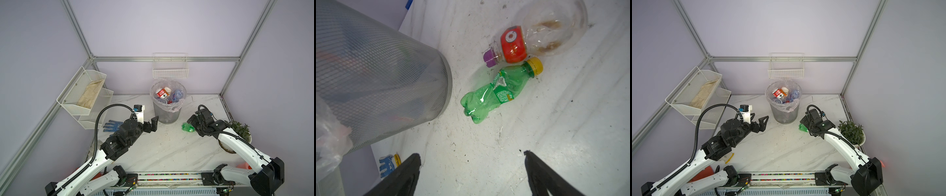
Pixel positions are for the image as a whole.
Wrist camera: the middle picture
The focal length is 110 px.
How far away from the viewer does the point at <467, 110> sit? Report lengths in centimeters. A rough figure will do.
20 centimeters.
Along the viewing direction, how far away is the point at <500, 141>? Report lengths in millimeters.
244 millimeters.
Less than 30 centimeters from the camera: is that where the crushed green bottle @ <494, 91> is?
Yes.
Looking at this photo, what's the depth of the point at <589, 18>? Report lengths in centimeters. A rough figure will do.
17 centimeters.
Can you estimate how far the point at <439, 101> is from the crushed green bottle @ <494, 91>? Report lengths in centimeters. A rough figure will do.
14 centimeters.
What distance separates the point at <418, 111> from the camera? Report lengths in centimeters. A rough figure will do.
23 centimeters.
